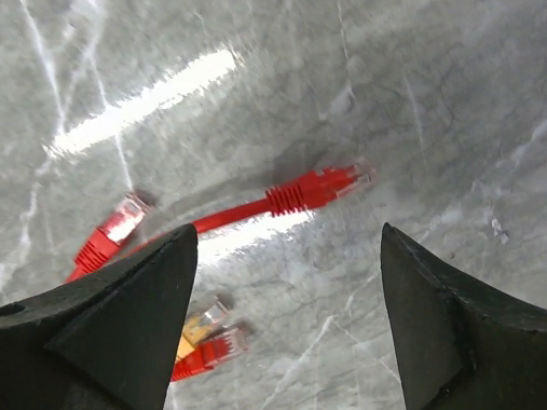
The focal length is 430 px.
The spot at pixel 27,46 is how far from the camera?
17.2 cm
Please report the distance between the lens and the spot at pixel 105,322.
8.5 cm
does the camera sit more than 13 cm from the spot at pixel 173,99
yes
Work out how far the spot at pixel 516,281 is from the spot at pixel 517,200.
3.8 cm
